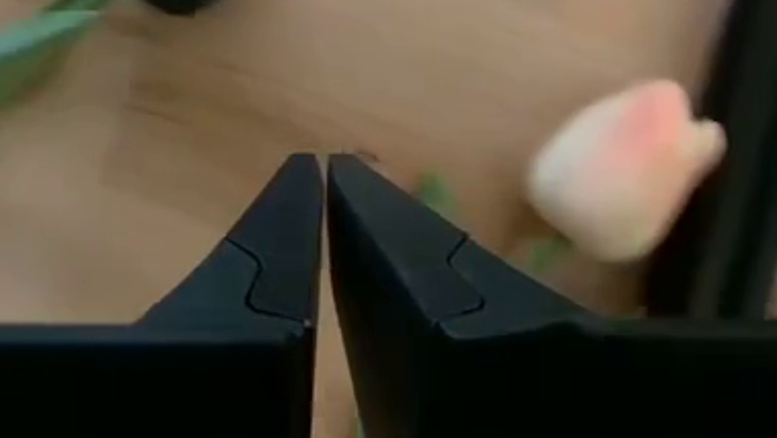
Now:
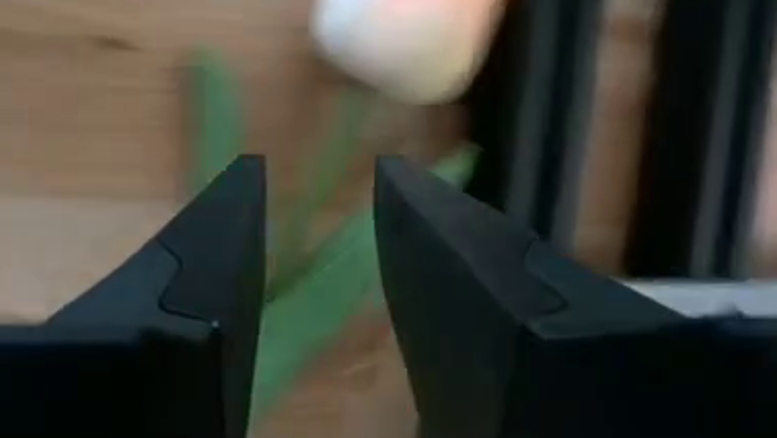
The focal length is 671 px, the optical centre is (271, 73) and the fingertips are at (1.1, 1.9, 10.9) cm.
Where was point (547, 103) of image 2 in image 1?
[725, 291]
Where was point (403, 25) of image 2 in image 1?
[599, 195]
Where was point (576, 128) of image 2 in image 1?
[751, 315]
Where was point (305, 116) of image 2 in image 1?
[509, 246]
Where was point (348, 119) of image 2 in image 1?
[541, 258]
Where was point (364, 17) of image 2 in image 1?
[568, 182]
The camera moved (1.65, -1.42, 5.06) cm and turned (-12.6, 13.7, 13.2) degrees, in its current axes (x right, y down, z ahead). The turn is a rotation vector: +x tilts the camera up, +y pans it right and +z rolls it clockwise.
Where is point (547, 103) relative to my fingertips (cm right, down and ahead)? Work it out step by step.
In image 1: (725, 291)
Lens distortion: small
Without the rotation = (725, 291) rotated by (12.6, -13.7, -13.2) degrees = (528, 46)
Parallax in y = 46 - 103 = -57 px
Pixels from centre = 46 - 73 = -27 px
Depth = (focal length × move down - pixels from centre × move ahead) / parallax = (671 × (-1.42) - (-27) × 5.06) / (-57) = (-952.82 - (-136.62)) / (-57) = -816.2 / (-57) = 14.3 cm
Right of the camera = (x - centre x) × depth / focal length = (547 - 271) × 14.3 / 671 = 5.9 cm
Down from the camera = (y - centre y) × depth / focal length = (103 - 73) × 14.3 / 671 = 0.6 cm
From the fingertips = (right, down, depth) - fingertips = (5.9, 0.6, 14.3) - (1.1, 1.9, 10.9) = (4.8, -1.3, 3.4) cm
Between the fingers? no
